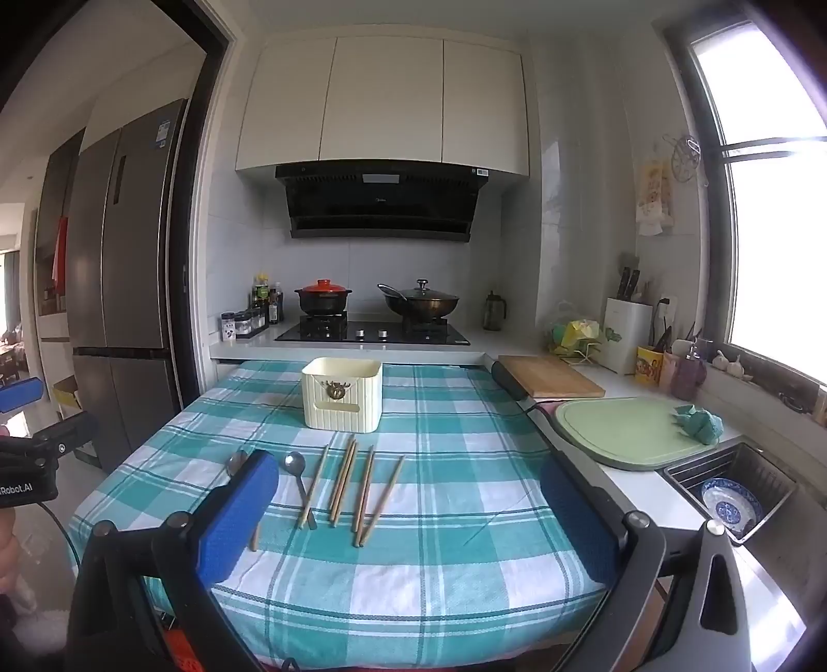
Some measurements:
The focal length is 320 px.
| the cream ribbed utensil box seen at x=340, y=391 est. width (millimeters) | 169 |
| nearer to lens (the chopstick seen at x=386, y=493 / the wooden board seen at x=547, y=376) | chopstick |
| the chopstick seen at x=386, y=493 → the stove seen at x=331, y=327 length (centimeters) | 98 |
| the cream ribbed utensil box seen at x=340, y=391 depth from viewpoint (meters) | 0.64 |
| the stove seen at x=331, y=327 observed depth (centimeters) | 134 |
